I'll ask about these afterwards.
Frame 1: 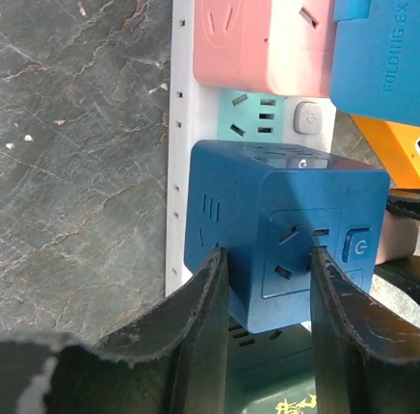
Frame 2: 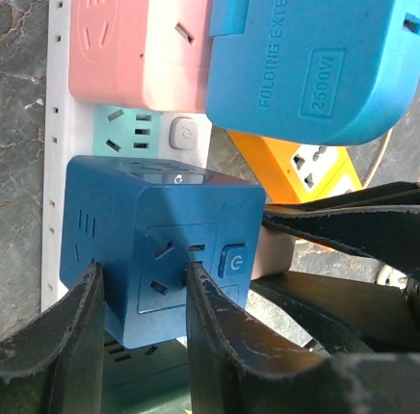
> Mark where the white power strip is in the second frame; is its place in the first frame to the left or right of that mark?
right
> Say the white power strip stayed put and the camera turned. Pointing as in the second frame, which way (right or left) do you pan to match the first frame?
left
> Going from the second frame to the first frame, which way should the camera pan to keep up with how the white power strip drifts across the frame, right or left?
right
